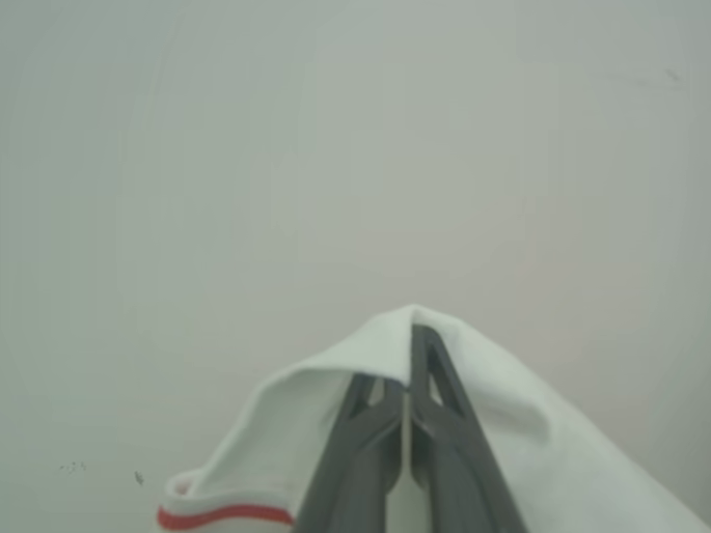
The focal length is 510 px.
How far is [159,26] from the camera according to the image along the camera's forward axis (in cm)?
28.5

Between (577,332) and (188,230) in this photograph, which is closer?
(188,230)

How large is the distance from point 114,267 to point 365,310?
159mm

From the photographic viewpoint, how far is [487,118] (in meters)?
0.380

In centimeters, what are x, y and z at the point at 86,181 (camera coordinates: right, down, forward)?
(-14.3, -4.5, 28.0)

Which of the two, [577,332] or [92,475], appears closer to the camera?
[92,475]

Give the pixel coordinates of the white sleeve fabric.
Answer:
[549, 511]

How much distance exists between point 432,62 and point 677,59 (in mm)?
251

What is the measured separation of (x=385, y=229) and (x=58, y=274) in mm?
199

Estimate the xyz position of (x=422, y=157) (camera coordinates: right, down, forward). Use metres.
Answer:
(0.048, -0.076, 0.361)

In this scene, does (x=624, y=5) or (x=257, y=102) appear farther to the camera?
(x=624, y=5)

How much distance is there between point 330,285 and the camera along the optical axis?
34.1cm

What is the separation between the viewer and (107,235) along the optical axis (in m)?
0.287

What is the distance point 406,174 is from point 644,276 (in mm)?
276

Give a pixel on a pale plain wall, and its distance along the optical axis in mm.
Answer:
(239, 137), 309 mm

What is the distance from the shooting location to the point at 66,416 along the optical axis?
0.931 ft

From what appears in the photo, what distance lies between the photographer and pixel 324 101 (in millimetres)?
327

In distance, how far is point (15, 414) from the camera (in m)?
0.273

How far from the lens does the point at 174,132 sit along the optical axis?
11.61 inches
